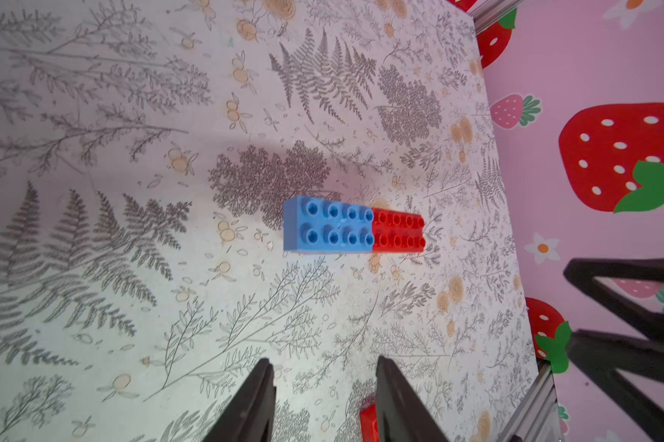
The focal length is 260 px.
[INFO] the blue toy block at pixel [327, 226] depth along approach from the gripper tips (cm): 8.5
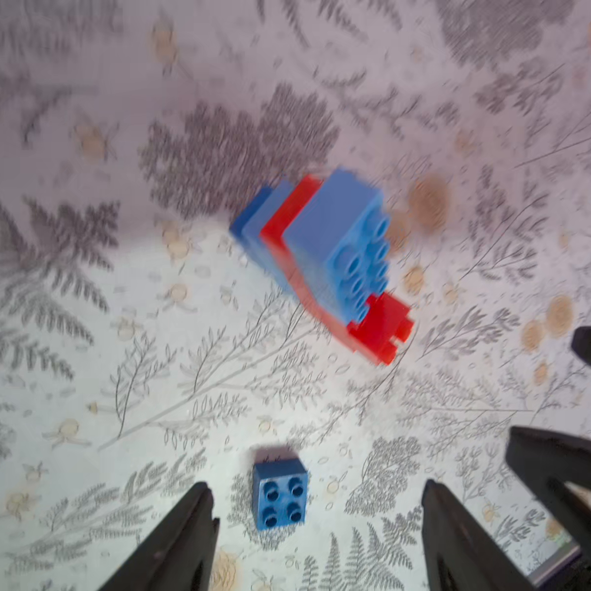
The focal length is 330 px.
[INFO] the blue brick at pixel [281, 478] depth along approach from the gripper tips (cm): 7.6
